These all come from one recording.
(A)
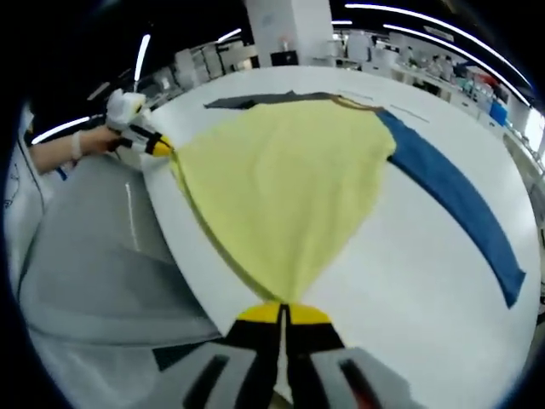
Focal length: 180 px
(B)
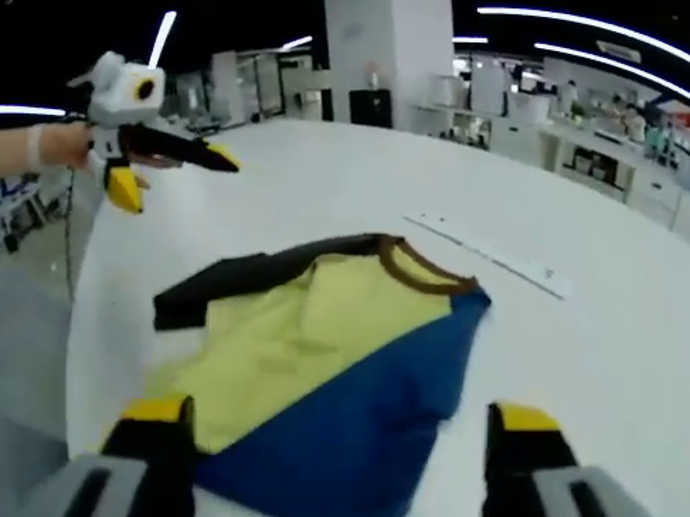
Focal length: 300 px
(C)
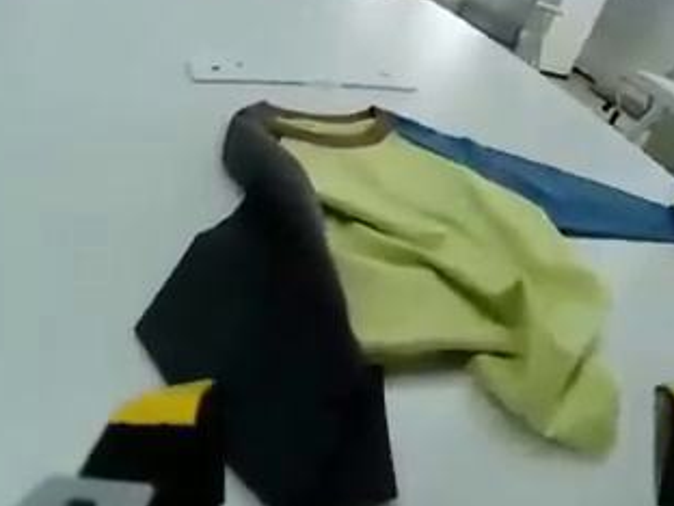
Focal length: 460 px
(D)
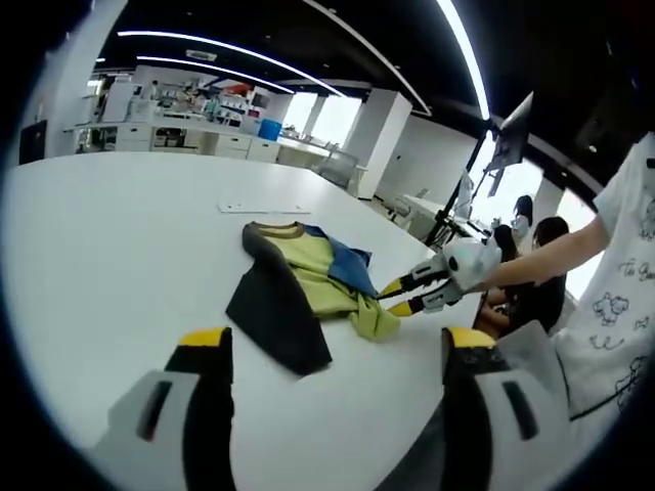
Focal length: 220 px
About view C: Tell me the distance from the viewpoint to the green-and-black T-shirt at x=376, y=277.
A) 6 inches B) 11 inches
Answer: B
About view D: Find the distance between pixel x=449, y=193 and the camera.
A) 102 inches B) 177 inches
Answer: B
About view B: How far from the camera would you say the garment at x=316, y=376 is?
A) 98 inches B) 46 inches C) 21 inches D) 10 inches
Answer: D
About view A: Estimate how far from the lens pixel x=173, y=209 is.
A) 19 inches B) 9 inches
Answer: B
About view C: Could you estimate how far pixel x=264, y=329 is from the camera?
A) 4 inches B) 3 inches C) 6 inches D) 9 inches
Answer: D
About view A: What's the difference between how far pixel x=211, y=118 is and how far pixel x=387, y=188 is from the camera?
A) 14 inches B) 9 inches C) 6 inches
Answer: B
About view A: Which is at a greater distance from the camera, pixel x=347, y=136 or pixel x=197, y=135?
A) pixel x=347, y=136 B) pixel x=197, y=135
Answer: B
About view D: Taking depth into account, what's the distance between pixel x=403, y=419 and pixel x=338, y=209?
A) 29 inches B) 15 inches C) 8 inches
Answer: A
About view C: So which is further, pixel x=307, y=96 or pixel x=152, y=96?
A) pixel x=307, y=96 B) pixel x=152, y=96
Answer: A
